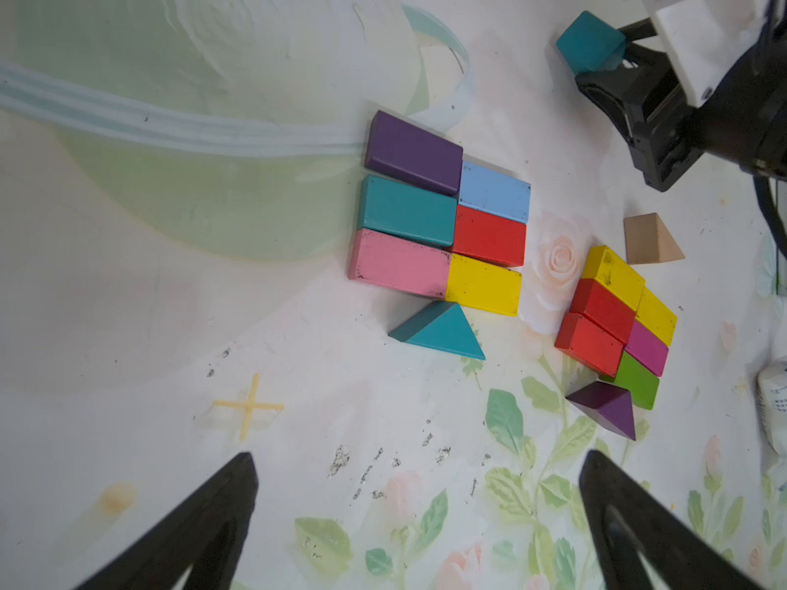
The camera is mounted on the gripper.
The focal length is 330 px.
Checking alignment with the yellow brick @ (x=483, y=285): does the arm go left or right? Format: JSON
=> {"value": "right"}
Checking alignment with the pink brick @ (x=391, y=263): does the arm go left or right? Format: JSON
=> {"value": "left"}
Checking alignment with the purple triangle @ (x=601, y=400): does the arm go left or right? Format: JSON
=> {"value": "right"}
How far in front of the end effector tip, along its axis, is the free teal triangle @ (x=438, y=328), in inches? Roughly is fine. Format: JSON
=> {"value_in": 4}
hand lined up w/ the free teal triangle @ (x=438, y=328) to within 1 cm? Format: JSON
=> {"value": false}
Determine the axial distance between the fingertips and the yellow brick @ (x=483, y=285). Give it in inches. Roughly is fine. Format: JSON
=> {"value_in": 5}
